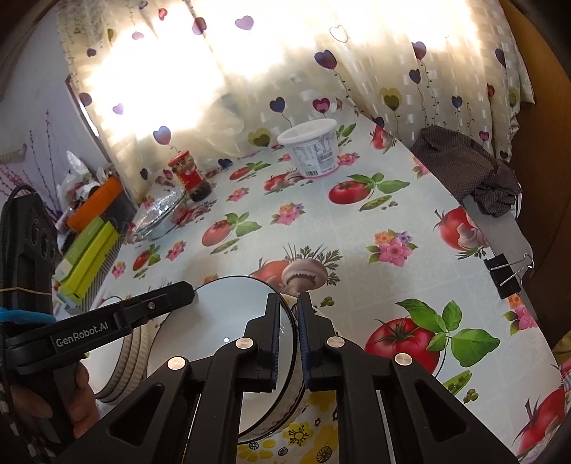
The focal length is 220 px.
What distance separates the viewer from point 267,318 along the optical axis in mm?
94

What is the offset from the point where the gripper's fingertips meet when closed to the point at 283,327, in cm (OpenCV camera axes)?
(-0.2, 0.9, -1.8)

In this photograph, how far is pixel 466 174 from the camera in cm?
40.6

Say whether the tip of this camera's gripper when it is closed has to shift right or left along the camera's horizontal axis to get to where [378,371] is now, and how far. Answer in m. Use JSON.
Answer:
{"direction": "right", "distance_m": 0.033}

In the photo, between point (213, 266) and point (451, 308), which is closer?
point (451, 308)

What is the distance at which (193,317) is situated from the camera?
16.9cm

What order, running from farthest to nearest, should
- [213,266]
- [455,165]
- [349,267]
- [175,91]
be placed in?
[175,91] > [455,165] > [213,266] > [349,267]

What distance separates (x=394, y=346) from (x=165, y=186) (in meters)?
0.804

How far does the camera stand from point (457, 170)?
0.434m

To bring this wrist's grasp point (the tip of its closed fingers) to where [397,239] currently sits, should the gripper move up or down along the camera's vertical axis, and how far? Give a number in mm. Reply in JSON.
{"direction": "up", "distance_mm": 40}

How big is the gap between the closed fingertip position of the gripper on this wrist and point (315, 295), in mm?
107

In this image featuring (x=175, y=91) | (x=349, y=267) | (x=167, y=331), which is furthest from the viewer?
(x=175, y=91)

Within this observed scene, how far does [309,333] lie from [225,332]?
0.106 m

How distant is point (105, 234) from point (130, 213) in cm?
21.4

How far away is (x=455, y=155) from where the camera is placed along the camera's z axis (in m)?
0.444

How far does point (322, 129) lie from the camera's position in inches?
13.10

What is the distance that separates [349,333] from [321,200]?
0.729 feet

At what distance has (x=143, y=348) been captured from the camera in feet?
0.745

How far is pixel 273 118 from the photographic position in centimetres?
56.2

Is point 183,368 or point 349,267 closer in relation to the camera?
point 183,368

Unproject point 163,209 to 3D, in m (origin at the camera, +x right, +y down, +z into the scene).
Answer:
(-0.363, -0.100, 0.583)

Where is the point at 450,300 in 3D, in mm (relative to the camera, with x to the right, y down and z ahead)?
(157, 55, 160)

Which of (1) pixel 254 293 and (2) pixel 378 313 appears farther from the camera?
(2) pixel 378 313

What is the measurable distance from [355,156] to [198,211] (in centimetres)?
38.5

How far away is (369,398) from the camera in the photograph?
4.9cm

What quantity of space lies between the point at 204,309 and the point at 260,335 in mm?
108

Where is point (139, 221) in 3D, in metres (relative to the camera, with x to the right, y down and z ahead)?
(-0.419, -0.061, 0.534)
